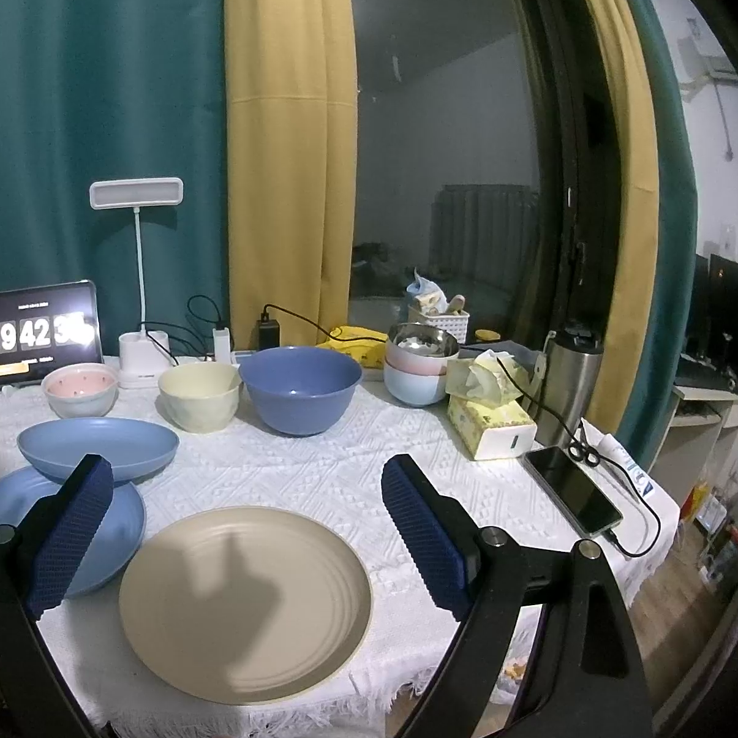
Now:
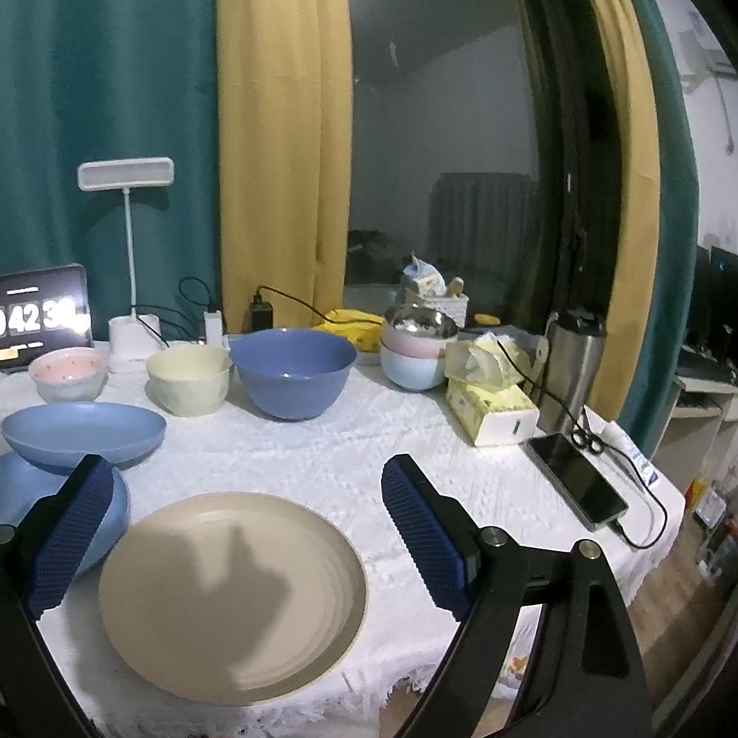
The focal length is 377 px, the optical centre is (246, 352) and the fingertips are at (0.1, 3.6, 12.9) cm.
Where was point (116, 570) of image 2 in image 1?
[132, 581]
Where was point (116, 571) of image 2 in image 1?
[132, 582]
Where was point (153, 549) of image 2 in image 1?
[165, 560]
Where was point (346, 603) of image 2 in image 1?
[351, 610]
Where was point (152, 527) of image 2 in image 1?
[166, 540]
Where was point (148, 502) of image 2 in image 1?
[162, 516]
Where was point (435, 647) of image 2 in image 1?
[436, 650]
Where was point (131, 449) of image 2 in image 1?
[145, 465]
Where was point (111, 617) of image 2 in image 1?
[130, 625]
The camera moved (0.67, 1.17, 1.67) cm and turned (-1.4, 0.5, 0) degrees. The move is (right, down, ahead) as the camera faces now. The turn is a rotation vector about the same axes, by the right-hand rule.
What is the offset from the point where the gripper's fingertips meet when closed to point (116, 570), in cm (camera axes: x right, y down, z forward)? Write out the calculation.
Match in image 1: (132, 581)
Lens distortion: too large to triangulate
Depth by eye ≈ 23.7 cm
Right of the camera ≈ -9.8 cm
Down from the camera ≈ 16.5 cm
From the fingertips = (right, down, depth) − fingertips = (-9.8, 16.5, 23.7) − (0.1, 3.6, 12.9) = (-9.9, 12.9, 10.8) cm
Between the fingers? no
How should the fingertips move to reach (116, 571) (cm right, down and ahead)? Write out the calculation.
Match in image 1: (132, 582)
Lens distortion: too large to triangulate
Depth by eye ≈ 23.7 cm
Right of the camera ≈ -9.8 cm
Down from the camera ≈ 16.5 cm
From the fingertips = (right, down, depth) − fingertips = (-9.8, 16.5, 23.7) − (0.1, 3.6, 12.9) = (-9.9, 12.9, 10.8) cm
Between the fingers? no
